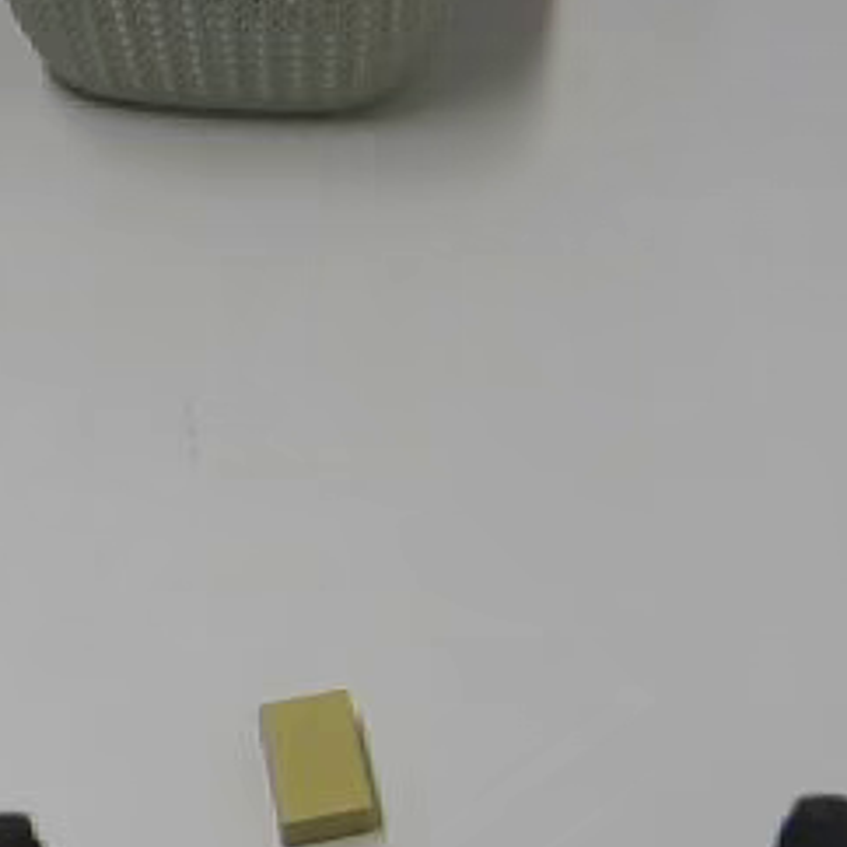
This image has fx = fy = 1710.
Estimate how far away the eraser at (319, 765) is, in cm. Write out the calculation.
Actual size ≈ 3.4 cm
Opposite edges: (305, 694), (334, 842)
Apparent size = √((334 − 305)² + (842 − 694)²) = 151 px
Depth = focal length × actual size / apparent size = 1710 × 3.4 / 151 = 38.5 cm
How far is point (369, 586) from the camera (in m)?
0.42
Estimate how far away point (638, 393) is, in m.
0.46
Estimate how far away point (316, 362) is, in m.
0.47
